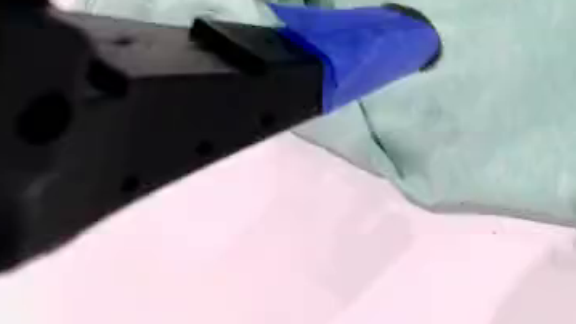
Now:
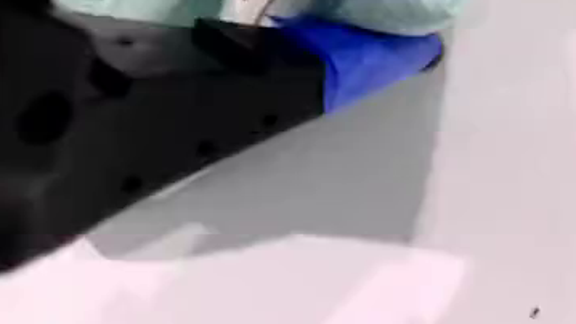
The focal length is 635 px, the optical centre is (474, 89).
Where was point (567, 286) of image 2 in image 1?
out of view
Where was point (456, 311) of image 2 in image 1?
out of view
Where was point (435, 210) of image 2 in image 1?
out of view
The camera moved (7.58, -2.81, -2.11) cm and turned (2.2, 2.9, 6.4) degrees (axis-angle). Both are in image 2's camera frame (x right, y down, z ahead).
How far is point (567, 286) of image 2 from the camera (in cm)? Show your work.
In image 1: out of view, so can't triangulate
Estimated depth ≈ 13.3 cm
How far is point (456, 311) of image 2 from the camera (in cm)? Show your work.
In image 1: out of view, so can't triangulate
Estimated depth ≈ 14.4 cm
